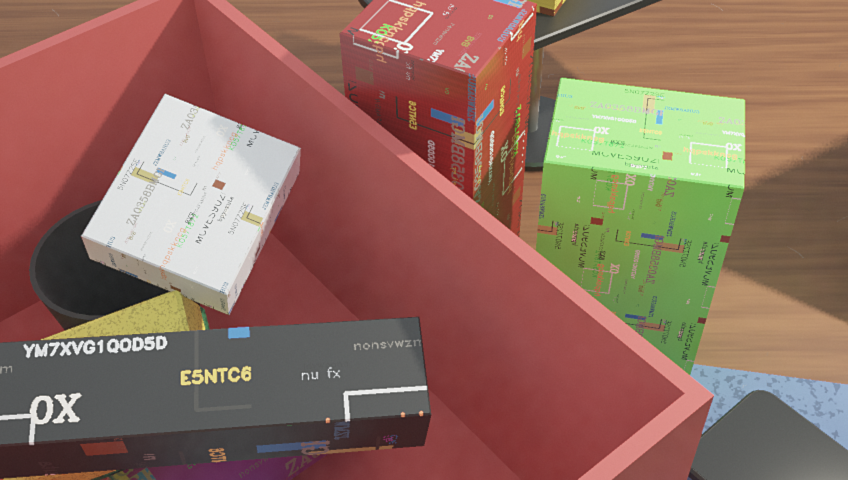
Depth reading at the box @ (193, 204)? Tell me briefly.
Looks like 50.7 cm.
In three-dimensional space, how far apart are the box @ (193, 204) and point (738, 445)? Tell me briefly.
Around 31.7 cm.
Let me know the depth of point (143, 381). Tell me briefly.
Close to 45.0 cm.
